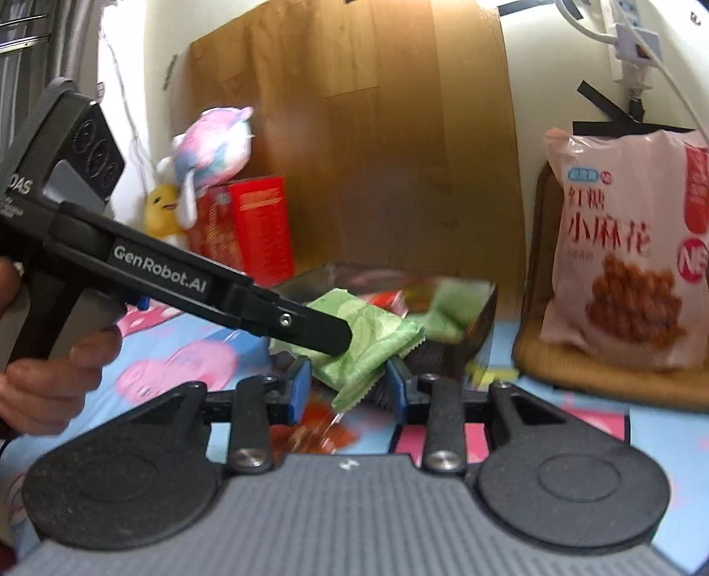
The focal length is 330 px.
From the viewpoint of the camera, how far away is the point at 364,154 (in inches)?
17.19

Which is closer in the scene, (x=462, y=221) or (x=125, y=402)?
(x=125, y=402)

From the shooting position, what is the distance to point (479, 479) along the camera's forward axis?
0.05 metres

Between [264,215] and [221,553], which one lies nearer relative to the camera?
[221,553]

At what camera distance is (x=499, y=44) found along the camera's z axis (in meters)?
0.28

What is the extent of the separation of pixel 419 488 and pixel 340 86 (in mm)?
488

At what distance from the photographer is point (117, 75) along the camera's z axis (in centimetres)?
61.5

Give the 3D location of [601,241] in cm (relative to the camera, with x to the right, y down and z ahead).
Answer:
(24.8, -4.1, 24.7)

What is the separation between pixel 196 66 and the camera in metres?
0.55

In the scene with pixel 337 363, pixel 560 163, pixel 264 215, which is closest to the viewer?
pixel 337 363

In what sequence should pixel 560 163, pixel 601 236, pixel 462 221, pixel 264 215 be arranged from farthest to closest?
pixel 264 215
pixel 462 221
pixel 560 163
pixel 601 236

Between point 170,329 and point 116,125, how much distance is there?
2.138 ft

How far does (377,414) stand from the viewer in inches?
10.14

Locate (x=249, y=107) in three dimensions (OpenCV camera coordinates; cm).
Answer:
(-17.4, -32.4, 52.8)

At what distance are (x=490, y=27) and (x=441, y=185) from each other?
22.2 cm

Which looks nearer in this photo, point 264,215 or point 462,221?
point 462,221

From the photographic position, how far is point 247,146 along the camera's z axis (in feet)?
1.69

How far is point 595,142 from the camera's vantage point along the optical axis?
0.821 ft

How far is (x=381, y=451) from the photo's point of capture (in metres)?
0.22

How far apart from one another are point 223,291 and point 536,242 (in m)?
0.38

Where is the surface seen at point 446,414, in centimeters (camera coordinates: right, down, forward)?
(2.5, 3.2, 7.3)

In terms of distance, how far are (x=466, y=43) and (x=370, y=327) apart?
1.209ft

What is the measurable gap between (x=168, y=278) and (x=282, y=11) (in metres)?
0.56
